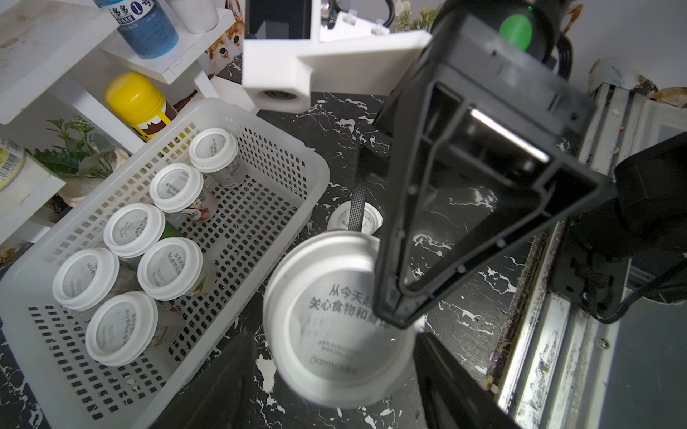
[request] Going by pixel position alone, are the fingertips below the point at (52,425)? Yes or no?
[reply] no
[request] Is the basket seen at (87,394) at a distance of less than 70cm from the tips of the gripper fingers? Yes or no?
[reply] yes
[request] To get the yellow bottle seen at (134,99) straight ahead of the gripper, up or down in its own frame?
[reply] up
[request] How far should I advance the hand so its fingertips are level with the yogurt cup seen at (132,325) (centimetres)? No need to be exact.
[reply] around 12cm
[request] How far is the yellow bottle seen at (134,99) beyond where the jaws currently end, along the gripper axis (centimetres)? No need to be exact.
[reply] around 33cm
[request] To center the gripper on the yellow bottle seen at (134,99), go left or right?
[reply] left
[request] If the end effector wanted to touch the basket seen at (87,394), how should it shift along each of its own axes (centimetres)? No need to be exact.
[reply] left by 24cm, down by 16cm and forward by 7cm
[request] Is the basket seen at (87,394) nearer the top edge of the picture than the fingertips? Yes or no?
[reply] no
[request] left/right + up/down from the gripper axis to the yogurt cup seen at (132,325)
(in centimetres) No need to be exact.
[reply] left by 23cm and down by 14cm
